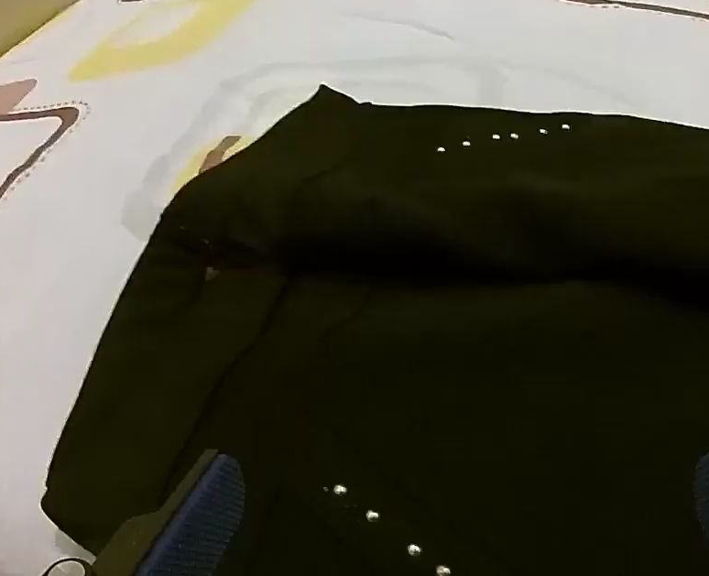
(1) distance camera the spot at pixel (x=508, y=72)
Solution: 39.9 cm
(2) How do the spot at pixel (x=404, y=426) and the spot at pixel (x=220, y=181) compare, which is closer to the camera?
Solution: the spot at pixel (x=404, y=426)
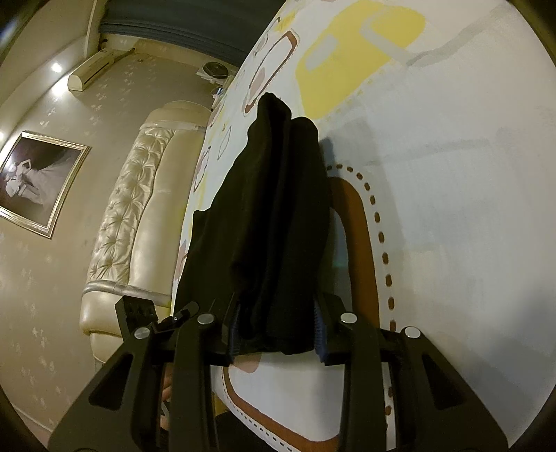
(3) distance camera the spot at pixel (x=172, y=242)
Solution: 109.3 cm
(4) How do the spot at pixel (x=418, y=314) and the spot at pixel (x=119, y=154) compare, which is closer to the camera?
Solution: the spot at pixel (x=418, y=314)
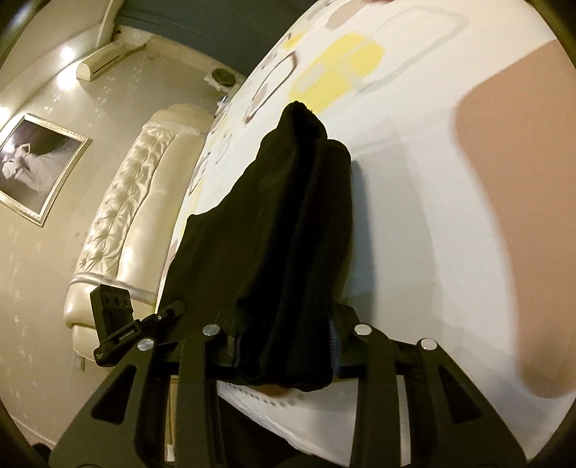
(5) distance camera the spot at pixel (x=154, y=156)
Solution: 132.6 cm
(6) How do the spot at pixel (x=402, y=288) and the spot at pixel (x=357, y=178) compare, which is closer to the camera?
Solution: the spot at pixel (x=402, y=288)
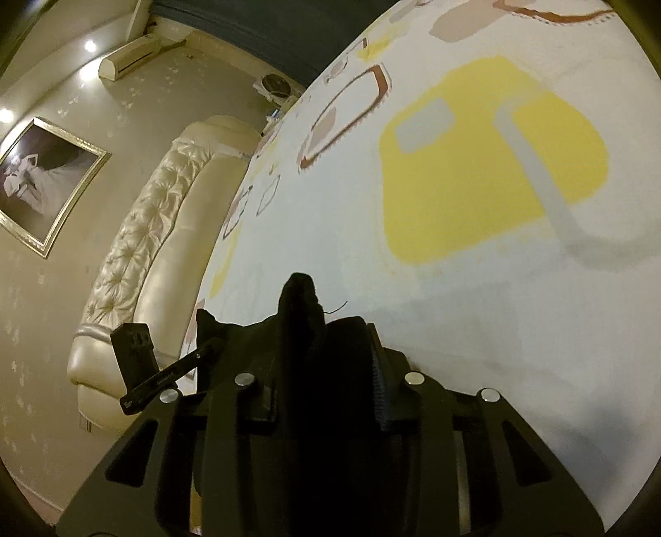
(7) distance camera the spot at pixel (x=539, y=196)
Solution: 9.8 cm
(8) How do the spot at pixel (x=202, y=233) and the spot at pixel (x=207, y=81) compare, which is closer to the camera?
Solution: the spot at pixel (x=202, y=233)
